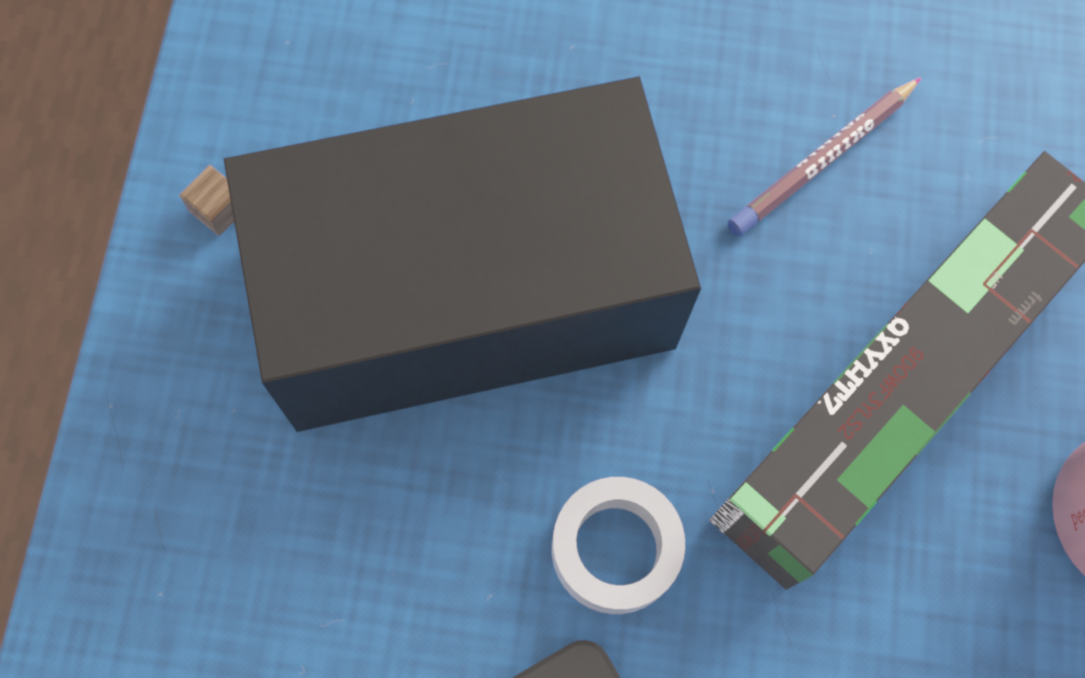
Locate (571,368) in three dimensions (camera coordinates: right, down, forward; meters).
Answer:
(0.012, 0.012, 0.493)

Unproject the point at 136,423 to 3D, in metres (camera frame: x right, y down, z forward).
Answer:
(-0.160, 0.033, 0.489)

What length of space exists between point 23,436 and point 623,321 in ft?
3.427

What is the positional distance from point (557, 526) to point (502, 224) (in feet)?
0.374

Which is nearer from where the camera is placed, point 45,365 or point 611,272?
point 611,272

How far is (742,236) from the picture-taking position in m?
0.519

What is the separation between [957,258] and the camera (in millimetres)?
467

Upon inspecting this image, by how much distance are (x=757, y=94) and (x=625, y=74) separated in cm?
5.8

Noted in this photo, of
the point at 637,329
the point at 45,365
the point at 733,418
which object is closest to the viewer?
the point at 637,329

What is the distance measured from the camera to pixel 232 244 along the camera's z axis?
1.682ft

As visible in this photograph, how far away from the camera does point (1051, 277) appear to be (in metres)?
0.466

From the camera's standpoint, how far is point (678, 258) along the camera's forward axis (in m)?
0.437

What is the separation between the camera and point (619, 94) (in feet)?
1.496

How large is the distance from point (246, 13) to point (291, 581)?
0.249m

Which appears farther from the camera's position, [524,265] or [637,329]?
[637,329]

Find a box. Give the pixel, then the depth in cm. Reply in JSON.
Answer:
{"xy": [460, 252], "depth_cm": 43.6}

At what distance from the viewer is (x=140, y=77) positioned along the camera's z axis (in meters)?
1.446

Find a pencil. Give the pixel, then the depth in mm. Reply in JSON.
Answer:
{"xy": [819, 159], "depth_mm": 522}

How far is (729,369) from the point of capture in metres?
0.501
